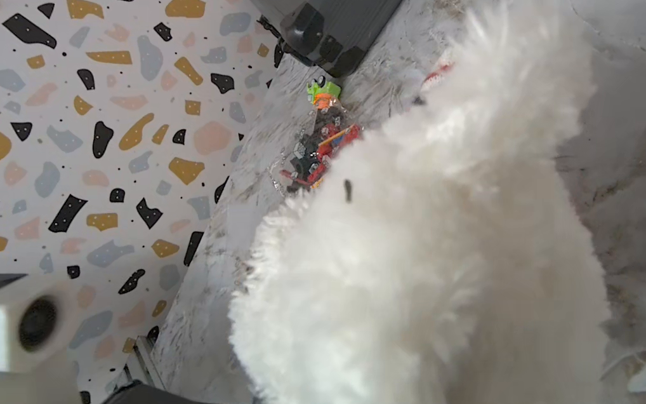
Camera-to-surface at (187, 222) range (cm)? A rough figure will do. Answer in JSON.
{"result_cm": 78}
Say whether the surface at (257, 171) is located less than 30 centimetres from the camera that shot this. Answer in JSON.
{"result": false}
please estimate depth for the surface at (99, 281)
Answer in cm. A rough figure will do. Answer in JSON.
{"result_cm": 73}
